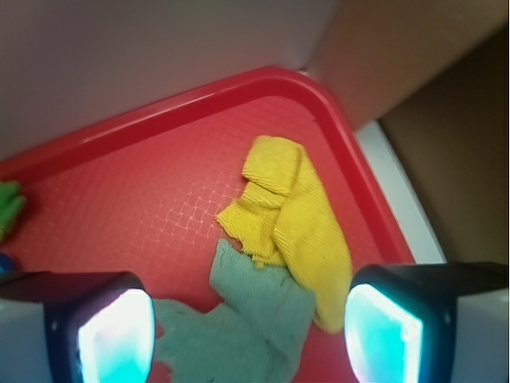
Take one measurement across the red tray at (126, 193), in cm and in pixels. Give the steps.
True size ≈ 15.4 cm
Edge pixels: (169, 98), (217, 302)
Size in the image = √((217 - 169)² + (302 - 98)²) = 210 px
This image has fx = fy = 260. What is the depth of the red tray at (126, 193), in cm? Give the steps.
Depth = focal length × true size / size in the image = 260 × 15.4 / 210 = 19.1 cm
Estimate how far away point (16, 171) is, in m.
0.174
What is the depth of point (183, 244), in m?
0.192
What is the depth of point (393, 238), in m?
0.204
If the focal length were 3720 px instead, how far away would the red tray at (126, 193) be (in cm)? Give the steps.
Depth = focal length × true size / size in the image = 3720 × 15.4 / 210 = 272.8 cm
